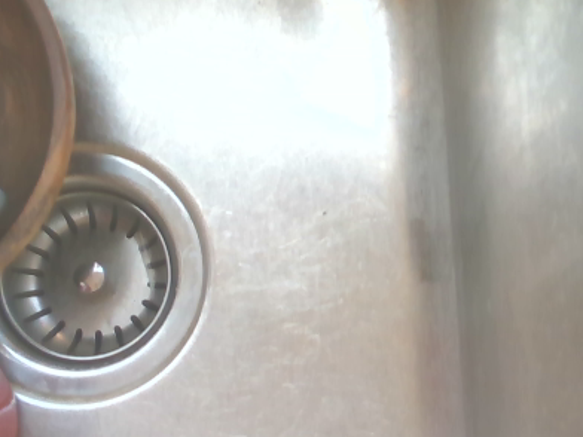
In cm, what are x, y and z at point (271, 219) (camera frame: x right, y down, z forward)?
(-0.9, 0.0, 40.5)

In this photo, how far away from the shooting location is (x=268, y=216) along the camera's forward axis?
15.96 inches

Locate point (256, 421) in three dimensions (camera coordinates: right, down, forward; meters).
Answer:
(-0.015, 0.089, 0.393)

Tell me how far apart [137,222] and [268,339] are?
0.259 ft

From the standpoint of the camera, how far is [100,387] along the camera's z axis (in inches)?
15.58

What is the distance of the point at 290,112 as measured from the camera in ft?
1.349

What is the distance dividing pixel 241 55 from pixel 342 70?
4.6 cm

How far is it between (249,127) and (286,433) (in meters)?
0.138

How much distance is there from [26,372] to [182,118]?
132 millimetres

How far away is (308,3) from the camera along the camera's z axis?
416 millimetres

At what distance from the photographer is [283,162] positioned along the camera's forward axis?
16.08 inches

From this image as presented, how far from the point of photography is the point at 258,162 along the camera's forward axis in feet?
1.340

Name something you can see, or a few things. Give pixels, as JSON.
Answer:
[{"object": "drain strainer", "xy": [91, 278]}, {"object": "sink", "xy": [332, 302]}]

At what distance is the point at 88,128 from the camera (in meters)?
0.410

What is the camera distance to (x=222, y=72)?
0.414 m
